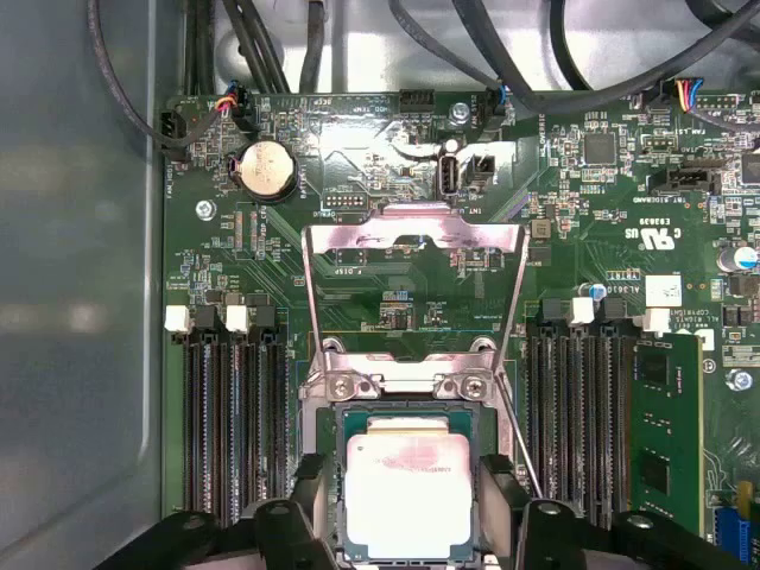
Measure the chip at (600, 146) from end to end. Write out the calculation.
Real size ≈ 1.2 cm
Endpoints: (600, 133), (600, 164)
Size in the image = 164 − 133 = 31 px
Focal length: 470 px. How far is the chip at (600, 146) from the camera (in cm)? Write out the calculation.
Depth = focal length × real size / size in the image = 470 × 1.2 / 31 = 18.2 cm
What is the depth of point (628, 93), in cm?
16.7
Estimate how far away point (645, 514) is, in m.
0.11
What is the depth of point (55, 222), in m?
0.12
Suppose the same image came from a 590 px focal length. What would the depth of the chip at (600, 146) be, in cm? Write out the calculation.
Depth = focal length × real size / size in the image = 590 × 1.2 / 31 = 22.8 cm
